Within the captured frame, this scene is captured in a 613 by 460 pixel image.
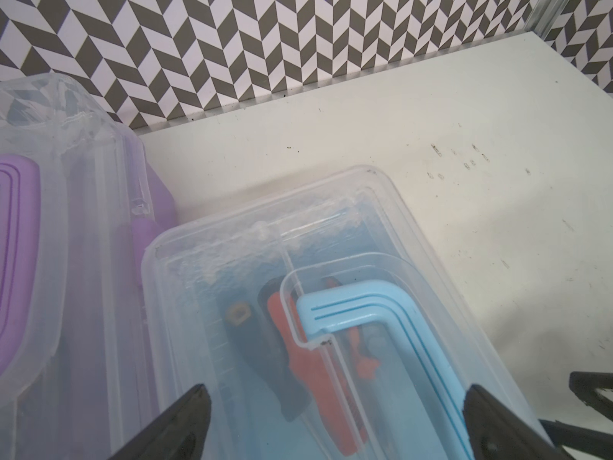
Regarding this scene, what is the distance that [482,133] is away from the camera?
0.361 meters

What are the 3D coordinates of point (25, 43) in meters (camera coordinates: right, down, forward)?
(-0.292, -0.181, 0.286)

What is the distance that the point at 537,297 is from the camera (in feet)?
0.823

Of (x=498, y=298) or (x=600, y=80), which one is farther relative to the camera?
(x=600, y=80)

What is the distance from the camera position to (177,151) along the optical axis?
1.152ft

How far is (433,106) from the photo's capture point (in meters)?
0.385

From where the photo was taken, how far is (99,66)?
0.319 metres

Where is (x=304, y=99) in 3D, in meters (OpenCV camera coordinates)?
(-0.002, -0.185, 0.399)

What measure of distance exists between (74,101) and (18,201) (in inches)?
3.79

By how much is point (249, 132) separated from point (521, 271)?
14.33 inches

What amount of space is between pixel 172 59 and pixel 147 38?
0.029m

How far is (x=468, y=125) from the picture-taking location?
1.207 ft

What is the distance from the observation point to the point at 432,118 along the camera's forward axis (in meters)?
0.375

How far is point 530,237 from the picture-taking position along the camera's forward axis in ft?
0.924

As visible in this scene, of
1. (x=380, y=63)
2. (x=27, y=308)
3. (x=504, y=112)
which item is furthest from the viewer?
(x=380, y=63)

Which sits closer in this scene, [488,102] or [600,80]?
[488,102]

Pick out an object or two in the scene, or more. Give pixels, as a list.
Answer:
- flat blue handle (366, 311)

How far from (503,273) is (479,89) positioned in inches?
11.75
